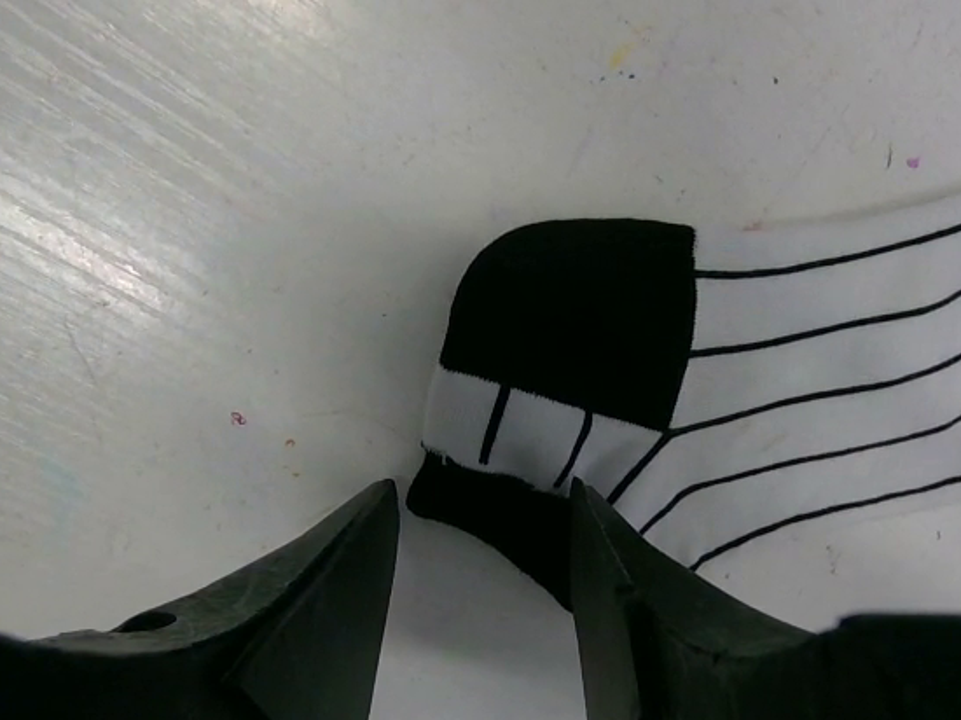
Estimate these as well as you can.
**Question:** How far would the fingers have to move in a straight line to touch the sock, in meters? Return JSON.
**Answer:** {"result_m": 0.070}

